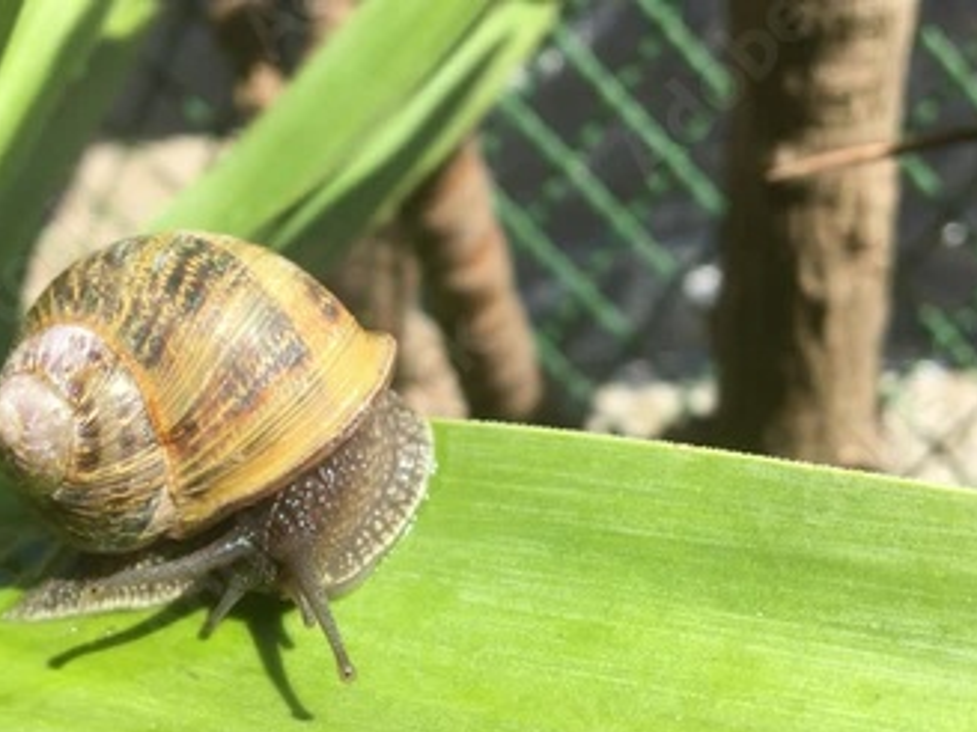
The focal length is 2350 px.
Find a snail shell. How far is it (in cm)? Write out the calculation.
Location: (204, 429)
Edge pixels: (13, 358), (412, 513)
Size in the image = √((412 − 13)² + (513 − 358)²) = 428 px
Real size ≈ 3.2 cm
Distance from the camera = focal length × real size ÷ size in the image = 2350 × 3.2 ÷ 428 = 17.6 cm
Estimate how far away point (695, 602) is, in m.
0.145
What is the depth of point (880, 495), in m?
0.142
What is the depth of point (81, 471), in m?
0.172
